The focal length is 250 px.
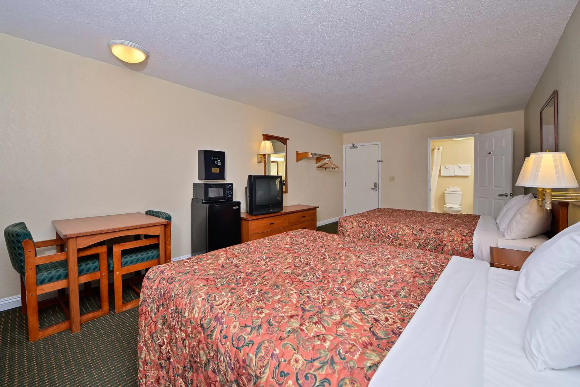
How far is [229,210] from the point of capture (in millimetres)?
3441

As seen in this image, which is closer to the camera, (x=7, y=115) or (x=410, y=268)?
(x=410, y=268)

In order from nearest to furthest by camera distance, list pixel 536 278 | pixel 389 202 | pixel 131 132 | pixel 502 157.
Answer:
1. pixel 536 278
2. pixel 131 132
3. pixel 502 157
4. pixel 389 202

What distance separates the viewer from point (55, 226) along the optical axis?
7.46 ft

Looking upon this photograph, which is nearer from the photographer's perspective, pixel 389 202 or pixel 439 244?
pixel 439 244

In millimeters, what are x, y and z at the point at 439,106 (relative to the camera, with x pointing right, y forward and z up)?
(2497, 4184, 1454)

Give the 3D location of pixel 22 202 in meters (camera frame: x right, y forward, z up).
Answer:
(-2.47, 2.32, -0.08)

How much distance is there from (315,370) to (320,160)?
5218 mm

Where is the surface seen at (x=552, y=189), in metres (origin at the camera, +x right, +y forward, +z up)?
(2.27, 2.17, 0.03)

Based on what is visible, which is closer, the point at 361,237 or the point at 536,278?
the point at 536,278

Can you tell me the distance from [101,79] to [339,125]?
435cm

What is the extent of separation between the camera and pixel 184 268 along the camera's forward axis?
1459 mm

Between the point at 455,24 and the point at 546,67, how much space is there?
167 cm

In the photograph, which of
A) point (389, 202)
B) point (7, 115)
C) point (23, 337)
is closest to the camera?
point (23, 337)

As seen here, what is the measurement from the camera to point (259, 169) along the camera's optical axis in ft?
14.6

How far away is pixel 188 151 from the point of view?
3.46 meters

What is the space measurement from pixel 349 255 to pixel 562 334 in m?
1.06

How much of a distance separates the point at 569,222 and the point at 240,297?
2.58 meters

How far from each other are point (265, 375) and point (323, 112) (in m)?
4.34

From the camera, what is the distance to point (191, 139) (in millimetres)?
3488

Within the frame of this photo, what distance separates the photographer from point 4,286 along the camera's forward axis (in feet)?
7.42

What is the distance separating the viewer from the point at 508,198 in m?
4.00

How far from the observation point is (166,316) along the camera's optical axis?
1.25m
